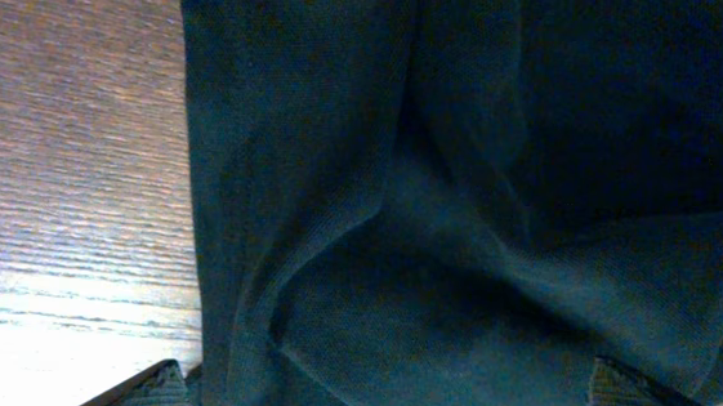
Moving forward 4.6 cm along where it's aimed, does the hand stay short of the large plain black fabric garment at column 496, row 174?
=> yes
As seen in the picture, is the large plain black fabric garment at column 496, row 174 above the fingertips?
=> yes
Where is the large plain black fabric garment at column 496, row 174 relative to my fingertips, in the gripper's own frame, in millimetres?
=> right: 36 mm, up: 29 mm, forward: 61 mm
